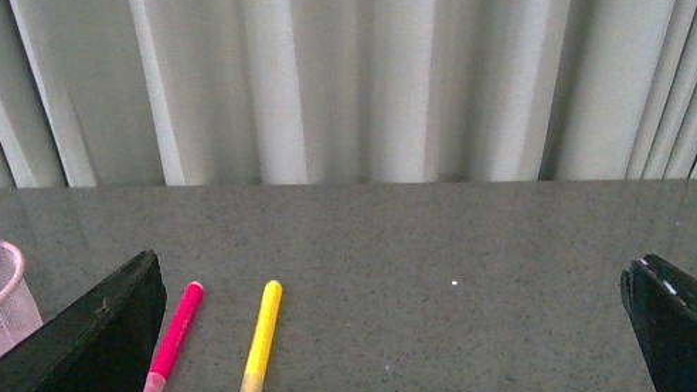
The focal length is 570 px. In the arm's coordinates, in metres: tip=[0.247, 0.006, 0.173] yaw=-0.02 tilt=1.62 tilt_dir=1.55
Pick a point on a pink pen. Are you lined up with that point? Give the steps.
Pink pen: pixel (172, 341)
Where the gripper would land if lowered straight down: below the image
Gap right in the image: about -0.148 m
Gap up in the image: about 0.245 m
Image right, in the arm's axes = (cos(yaw), sin(yaw)) = (cos(-0.02), sin(-0.02)) = (1.000, -0.020)
Image up, in the arm's axes = (-sin(yaw), cos(yaw)) = (0.020, 1.000)
Move = gap right * image right + gap up * image up = -0.148 * (1.000, -0.020) + 0.245 * (0.020, 1.000) = (-0.143, 0.248) m
Target = tip + move = (0.247, 0.006) + (-0.143, 0.248) = (0.104, 0.254) m
Distance to move = sqrt((-0.143)^2 + 0.248^2) = 0.286 m
Lined up (within 0.02 m)? 0.286 >= 0.02, so no
